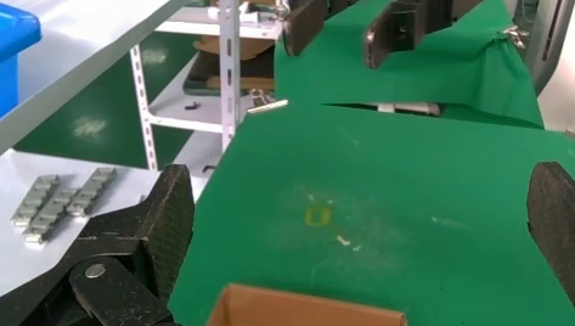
The estimated depth of point x=349, y=305 from the camera is 50.5 centimeters.
Point x=106, y=304 sits 9.7 centimeters from the camera.
Comparing point x=88, y=260 with point x=385, y=305, the nearer to the camera is point x=88, y=260.
Of point x=508, y=84 and point x=567, y=252, the more remote from the camera is point x=508, y=84.
The z-distance from the camera to point x=9, y=27 is 32.7 centimeters.
